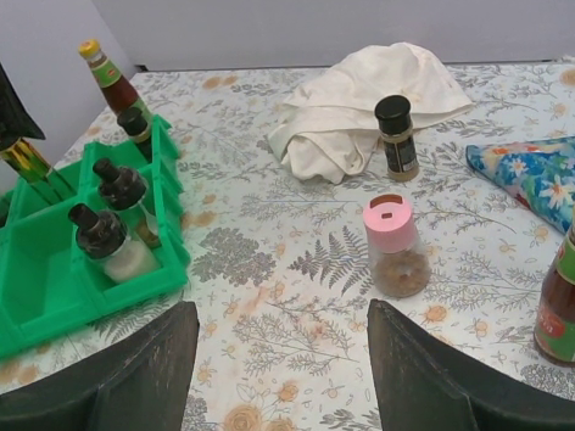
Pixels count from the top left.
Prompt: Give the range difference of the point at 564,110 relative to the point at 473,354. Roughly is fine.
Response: 17 centimetres.

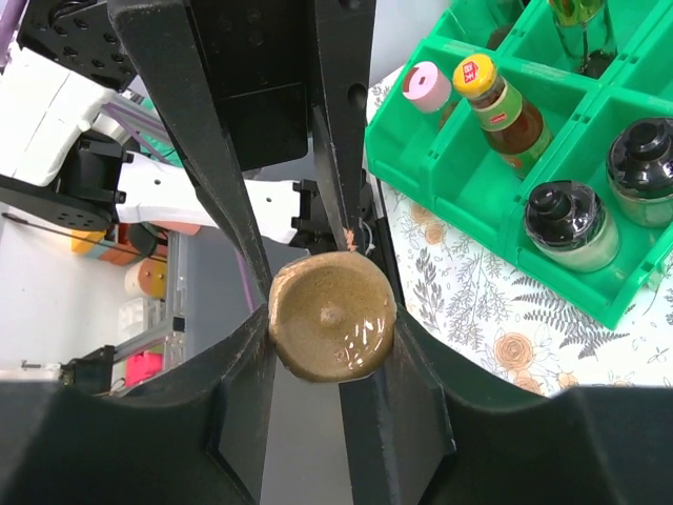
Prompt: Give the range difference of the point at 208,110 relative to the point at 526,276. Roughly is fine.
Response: -31 centimetres.

